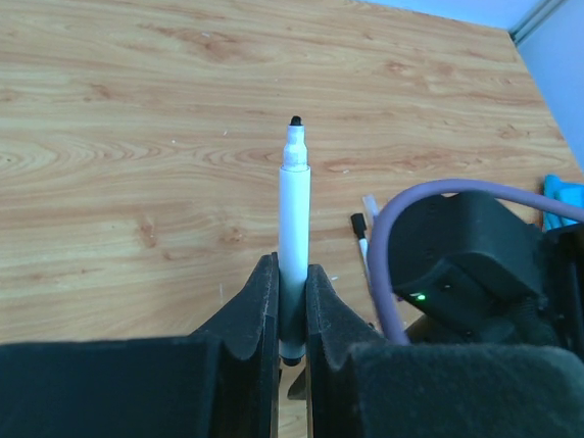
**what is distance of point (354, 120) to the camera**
Roughly 57.9 centimeters from the viewpoint.

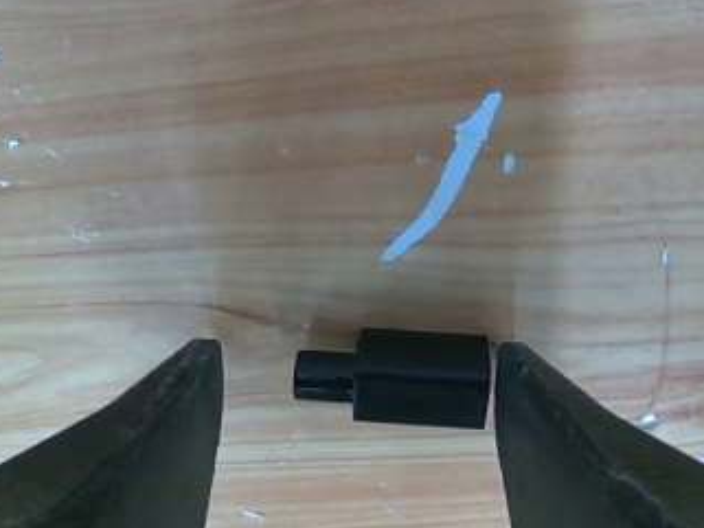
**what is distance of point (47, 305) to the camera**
Roughly 15.5 centimeters from the viewpoint.

